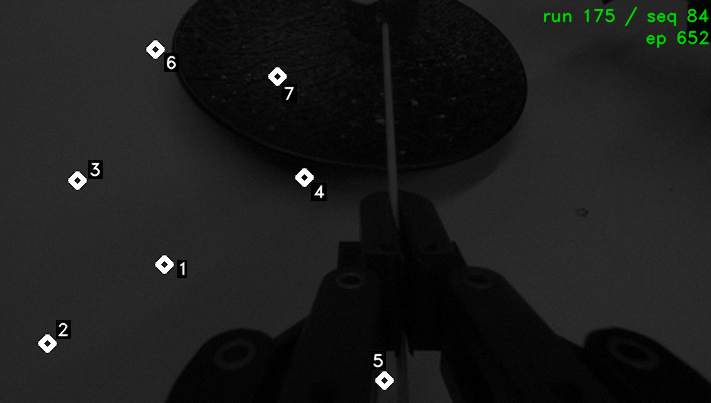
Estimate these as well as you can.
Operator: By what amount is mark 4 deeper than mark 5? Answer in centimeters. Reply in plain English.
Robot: 5.6cm behind.
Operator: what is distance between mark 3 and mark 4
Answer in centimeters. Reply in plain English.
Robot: About 10.3cm.
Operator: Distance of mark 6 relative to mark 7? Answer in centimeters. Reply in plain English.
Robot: They're about 8.9cm apart.
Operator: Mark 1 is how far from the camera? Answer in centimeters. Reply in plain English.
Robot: 14.7cm, roughly.
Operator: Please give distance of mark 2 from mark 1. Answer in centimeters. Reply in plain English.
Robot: roughly 4.4cm
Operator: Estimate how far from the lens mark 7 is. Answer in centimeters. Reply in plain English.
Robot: That's 21.1cm.
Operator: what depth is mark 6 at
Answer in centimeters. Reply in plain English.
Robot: It's roughly 23.1cm from the lens.
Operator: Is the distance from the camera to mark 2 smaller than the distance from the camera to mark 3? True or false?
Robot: true
